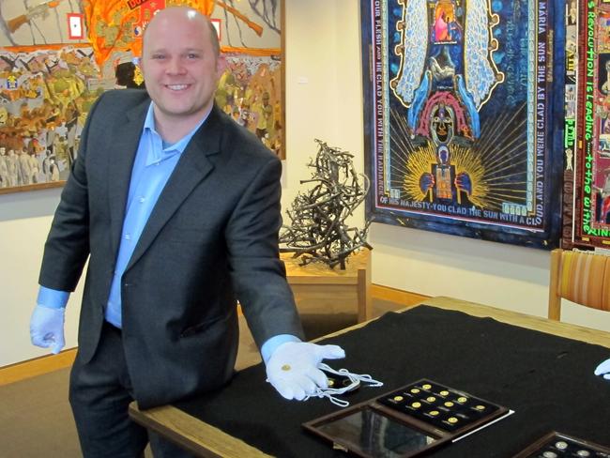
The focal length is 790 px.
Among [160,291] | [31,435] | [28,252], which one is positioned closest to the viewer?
[160,291]

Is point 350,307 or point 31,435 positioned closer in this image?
point 31,435

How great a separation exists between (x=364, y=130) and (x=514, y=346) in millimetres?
2890

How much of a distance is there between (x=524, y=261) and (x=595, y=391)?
249 centimetres

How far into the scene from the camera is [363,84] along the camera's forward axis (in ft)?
15.3

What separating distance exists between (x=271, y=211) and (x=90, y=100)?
221 centimetres

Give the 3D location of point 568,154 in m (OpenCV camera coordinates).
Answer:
(1.25, -0.35, 3.75)

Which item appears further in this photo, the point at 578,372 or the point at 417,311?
the point at 417,311

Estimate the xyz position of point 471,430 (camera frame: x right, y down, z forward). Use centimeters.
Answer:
(31, 38, 149)

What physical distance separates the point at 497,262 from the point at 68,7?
8.23ft

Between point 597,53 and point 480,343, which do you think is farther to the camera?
point 597,53

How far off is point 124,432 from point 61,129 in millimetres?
2073

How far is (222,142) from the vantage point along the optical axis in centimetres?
182

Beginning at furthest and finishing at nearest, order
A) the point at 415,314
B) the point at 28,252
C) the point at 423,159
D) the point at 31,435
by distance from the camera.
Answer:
the point at 423,159, the point at 28,252, the point at 31,435, the point at 415,314

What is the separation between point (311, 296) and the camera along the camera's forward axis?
16.1 feet

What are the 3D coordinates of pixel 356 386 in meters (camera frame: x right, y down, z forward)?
(0.11, 0.33, 1.68)

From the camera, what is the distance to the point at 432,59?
428 cm

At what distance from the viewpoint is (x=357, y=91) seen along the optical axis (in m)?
4.80

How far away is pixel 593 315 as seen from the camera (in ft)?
12.6

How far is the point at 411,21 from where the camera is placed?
4.34m

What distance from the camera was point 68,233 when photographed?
200 centimetres

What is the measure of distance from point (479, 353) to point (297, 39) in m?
3.19

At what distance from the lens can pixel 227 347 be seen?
1.83 m
